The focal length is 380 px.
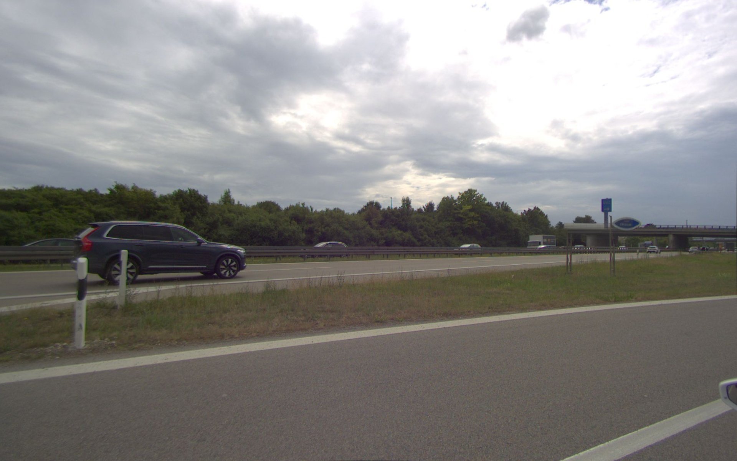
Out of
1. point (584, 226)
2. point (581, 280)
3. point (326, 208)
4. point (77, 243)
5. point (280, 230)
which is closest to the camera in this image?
point (77, 243)

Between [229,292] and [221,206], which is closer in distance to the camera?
[229,292]

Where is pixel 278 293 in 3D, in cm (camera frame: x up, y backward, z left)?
(-133, -869, 213)

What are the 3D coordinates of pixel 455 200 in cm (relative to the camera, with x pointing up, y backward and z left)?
(609, -7390, -1635)

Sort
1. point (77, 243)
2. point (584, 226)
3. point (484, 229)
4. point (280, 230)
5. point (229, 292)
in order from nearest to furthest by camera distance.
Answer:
point (229, 292), point (77, 243), point (584, 226), point (280, 230), point (484, 229)

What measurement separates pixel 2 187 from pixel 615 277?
43.1 m

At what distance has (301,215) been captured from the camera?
175ft

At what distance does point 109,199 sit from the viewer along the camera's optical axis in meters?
35.6

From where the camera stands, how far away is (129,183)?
38370 mm

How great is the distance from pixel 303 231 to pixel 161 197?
1768 centimetres

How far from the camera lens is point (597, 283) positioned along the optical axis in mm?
12332

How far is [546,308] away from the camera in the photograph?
24.8ft

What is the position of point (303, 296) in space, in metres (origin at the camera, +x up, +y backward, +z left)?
(-1.38, -8.66, 1.55)

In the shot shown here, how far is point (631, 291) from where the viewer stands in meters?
10.1

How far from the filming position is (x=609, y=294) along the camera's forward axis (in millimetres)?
9137

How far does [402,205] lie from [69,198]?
4537 centimetres

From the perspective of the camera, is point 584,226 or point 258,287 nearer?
point 258,287

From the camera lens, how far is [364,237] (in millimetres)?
54633

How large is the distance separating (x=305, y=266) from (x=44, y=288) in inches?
381

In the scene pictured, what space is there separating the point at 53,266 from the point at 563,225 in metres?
19.7

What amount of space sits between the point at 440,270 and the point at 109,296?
12.0 meters

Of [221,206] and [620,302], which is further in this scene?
[221,206]

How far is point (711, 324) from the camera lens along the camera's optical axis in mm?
6490
